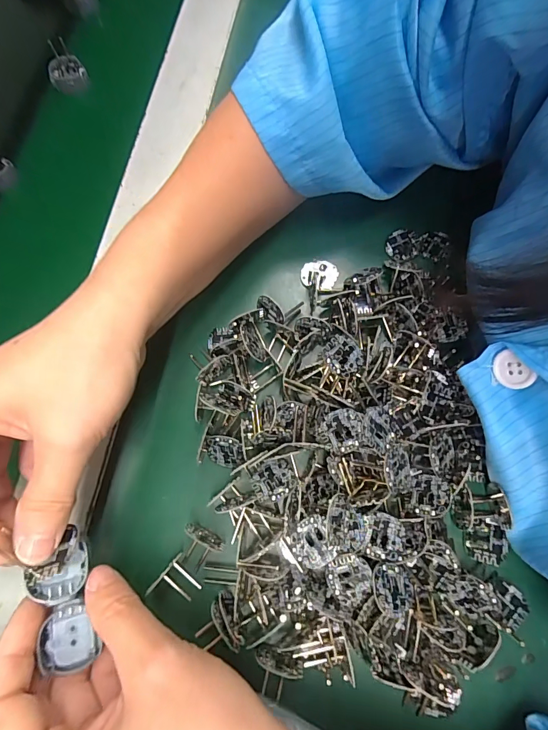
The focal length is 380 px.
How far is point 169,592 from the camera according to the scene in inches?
7.98

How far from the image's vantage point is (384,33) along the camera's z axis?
17.5 cm

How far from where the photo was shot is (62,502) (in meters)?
0.156

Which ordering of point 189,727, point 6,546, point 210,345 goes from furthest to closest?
point 210,345 > point 6,546 > point 189,727

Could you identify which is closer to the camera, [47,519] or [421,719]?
[47,519]

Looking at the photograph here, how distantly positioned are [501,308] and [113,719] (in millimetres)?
237

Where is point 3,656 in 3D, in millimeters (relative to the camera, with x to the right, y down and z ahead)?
(-102, 110, 144)

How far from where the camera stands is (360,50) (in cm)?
18.7

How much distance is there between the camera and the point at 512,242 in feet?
0.608

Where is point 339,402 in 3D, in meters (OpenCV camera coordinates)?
(0.037, 0.021, 0.212)

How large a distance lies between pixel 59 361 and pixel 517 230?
0.213 m

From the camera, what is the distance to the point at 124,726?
12.7 cm

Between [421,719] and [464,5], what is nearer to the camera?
[464,5]

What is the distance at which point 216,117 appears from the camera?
209mm

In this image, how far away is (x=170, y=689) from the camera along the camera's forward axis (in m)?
0.132

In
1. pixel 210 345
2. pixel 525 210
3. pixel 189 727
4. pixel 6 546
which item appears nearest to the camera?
pixel 189 727

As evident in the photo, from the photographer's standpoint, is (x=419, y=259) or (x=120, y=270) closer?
(x=120, y=270)

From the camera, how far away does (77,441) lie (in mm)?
151

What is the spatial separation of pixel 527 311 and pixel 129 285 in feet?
0.614

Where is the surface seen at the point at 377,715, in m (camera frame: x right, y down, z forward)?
(0.051, 0.172, 0.186)

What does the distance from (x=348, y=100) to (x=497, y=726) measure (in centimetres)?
32.4

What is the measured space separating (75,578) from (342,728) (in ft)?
0.480

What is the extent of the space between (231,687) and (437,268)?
25.1 cm
